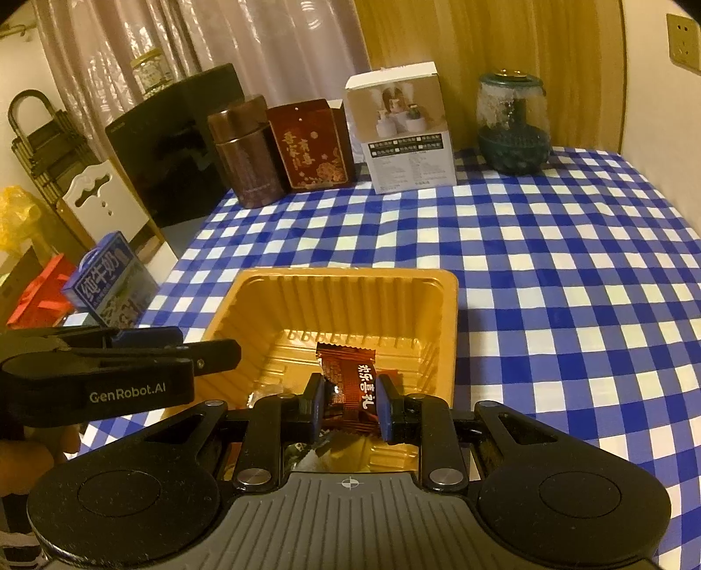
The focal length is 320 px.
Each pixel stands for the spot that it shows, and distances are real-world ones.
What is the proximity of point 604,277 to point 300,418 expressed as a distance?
0.360 m

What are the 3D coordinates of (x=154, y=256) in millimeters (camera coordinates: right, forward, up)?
(-846, 1232, 204)

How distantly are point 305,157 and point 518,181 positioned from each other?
0.347 meters

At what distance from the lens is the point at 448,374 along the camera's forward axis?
0.203m

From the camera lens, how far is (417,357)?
289 millimetres

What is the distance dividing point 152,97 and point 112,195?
74.4 centimetres

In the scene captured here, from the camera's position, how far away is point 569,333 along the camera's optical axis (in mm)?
256

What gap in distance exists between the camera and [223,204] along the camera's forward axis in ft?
2.016

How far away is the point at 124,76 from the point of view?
3.515 feet

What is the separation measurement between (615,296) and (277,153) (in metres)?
0.546

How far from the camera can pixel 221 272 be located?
449mm

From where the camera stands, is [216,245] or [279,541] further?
[216,245]

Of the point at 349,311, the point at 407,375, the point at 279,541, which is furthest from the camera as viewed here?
the point at 349,311

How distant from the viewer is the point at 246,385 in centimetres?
29.5

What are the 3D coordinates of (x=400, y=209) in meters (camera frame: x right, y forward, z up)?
(0.073, 0.455, 0.134)

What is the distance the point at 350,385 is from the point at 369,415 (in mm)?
16

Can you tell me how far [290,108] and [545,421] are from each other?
0.516 meters

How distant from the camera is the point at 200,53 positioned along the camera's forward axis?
1.043m

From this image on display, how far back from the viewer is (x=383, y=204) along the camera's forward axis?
475mm

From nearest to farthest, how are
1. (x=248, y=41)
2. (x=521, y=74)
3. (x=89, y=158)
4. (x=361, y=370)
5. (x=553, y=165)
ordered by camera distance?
(x=361, y=370)
(x=521, y=74)
(x=553, y=165)
(x=248, y=41)
(x=89, y=158)

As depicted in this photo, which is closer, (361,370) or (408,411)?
(408,411)

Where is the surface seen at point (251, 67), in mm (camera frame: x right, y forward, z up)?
(-432, 1130, 1045)

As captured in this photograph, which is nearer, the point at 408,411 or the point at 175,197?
the point at 408,411
